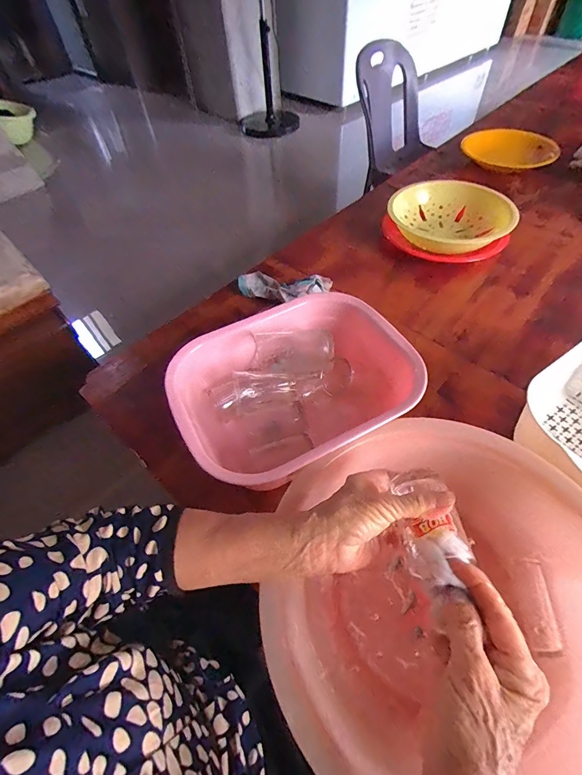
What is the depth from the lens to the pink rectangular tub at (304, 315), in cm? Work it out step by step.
Edges: (185, 444), (390, 323)
True size parallel to the image plane: about 33.2 cm
Size in pixels = sqrt((390 - 185)^2 + (444 - 323)^2) = 238 px
Focal length: about 360 px
Depth = focal length * true size / size in pixels = 360 * 33.2 / 238 = 50.2 cm
